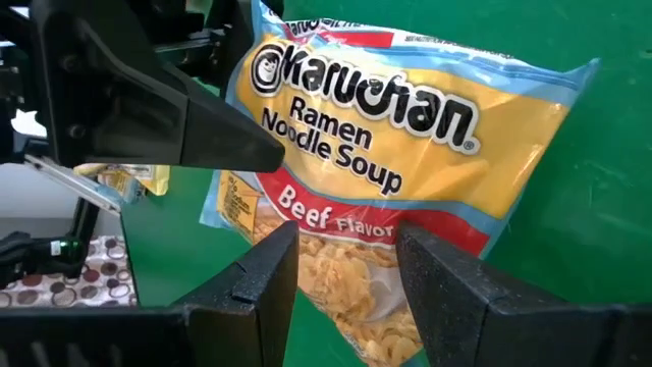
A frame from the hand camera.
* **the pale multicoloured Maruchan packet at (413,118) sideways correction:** right: 0.7 inches
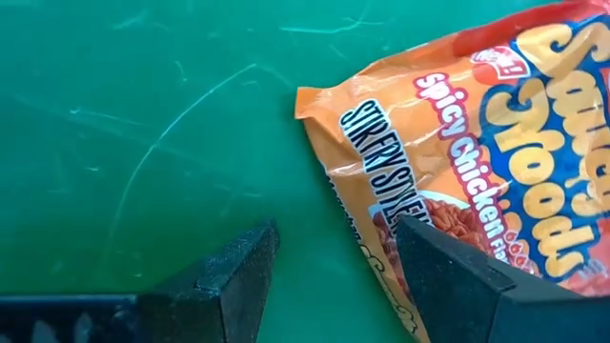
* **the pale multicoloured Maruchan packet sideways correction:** right: 1.6 inches
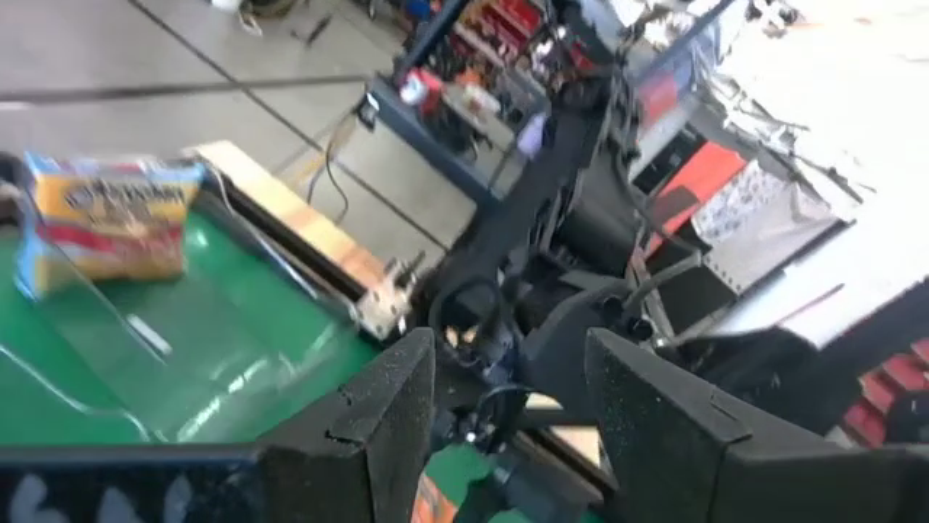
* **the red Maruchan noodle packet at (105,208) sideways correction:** left: 12.0 inches
